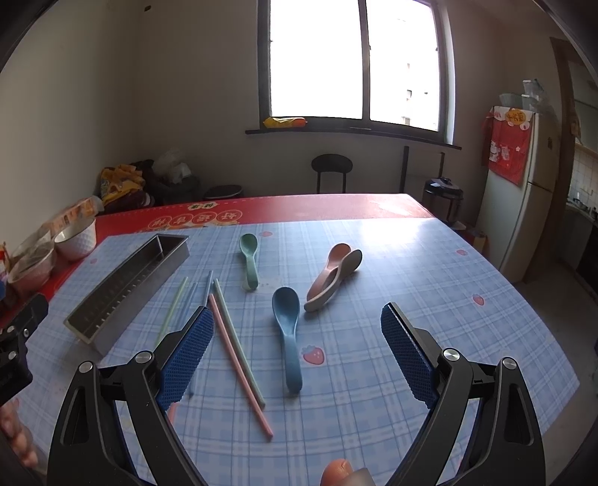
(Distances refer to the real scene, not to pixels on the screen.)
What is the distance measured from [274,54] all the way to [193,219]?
1.287 m

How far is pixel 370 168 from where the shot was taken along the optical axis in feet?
4.597

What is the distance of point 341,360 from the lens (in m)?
0.239

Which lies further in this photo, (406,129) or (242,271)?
(406,129)

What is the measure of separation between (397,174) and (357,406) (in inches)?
61.15

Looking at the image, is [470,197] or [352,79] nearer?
[352,79]

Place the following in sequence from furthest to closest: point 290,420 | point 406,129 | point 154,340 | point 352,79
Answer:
point 406,129
point 352,79
point 154,340
point 290,420

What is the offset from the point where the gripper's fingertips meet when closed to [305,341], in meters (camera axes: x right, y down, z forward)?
(0.012, 0.076, 0.135)

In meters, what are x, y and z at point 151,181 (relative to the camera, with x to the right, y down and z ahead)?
(-0.748, -0.351, 1.006)

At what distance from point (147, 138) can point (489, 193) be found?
2.492 m

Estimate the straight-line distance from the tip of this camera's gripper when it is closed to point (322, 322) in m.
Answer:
0.177

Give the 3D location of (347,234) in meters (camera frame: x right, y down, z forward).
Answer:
(0.115, -0.032, 0.498)

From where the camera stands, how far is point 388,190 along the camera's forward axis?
1480mm

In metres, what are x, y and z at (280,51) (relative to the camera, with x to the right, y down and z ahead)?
(-0.094, -1.280, 1.088)

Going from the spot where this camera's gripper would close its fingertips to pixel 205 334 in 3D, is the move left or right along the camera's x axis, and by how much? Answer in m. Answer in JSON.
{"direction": "left", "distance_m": 0.044}

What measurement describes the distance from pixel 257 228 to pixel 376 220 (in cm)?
29.7

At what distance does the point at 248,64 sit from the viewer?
1.027m

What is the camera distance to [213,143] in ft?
4.087

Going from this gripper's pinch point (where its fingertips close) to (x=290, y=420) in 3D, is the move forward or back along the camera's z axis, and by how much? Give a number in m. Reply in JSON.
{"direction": "forward", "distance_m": 0.049}

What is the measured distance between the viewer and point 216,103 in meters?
1.127

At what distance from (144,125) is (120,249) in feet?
3.787

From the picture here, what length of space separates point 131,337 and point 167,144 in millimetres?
1357

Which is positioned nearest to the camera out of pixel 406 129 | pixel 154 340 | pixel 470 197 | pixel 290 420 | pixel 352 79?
pixel 290 420

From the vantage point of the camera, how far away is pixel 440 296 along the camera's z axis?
314 millimetres

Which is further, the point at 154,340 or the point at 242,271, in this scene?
the point at 242,271

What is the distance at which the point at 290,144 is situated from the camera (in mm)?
1296

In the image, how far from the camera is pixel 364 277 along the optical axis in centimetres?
36.8
